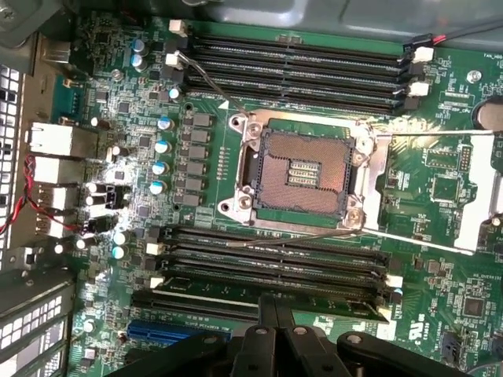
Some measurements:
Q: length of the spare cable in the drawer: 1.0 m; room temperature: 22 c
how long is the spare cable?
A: 1.0 m
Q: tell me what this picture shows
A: a green computer motherboard in a metal case with an open cpu socket, black memory slots on either side of it, and a dark gripper at the bottom edge.
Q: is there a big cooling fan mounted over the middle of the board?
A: no, there isn't
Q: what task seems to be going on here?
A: a robot gripper seems to be working on a computer motherboard, maybe fitting or removing a part.
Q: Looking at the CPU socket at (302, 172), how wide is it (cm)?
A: 5.7 centimeters
